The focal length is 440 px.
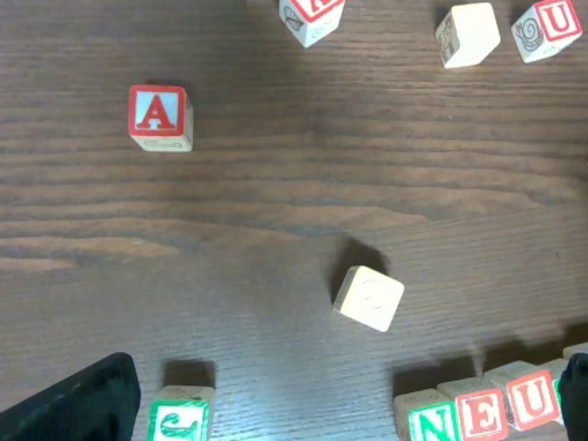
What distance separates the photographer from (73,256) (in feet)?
0.905

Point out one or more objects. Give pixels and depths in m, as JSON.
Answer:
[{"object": "block", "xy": [161, 119], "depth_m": 0.257}]

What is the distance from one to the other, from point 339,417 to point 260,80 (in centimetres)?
22.4

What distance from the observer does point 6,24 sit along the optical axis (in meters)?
0.292

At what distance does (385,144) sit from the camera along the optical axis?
297mm

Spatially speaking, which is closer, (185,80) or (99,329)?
(99,329)

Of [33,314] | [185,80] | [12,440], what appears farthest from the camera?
[185,80]

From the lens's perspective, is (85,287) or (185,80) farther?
(185,80)

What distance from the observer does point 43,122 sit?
28.5cm

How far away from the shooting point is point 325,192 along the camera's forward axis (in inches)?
11.41

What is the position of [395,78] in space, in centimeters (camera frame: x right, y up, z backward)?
(7.2, 10.0, -30.4)

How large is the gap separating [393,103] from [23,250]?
249 millimetres

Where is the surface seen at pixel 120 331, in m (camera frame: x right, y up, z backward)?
(-0.102, -0.066, -0.272)

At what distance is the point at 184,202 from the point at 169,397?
114mm

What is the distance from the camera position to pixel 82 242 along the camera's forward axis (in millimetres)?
277

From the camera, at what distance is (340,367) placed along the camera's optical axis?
0.276 m

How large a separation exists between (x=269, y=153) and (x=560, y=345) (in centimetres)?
24.2

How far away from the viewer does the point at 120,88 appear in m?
0.291
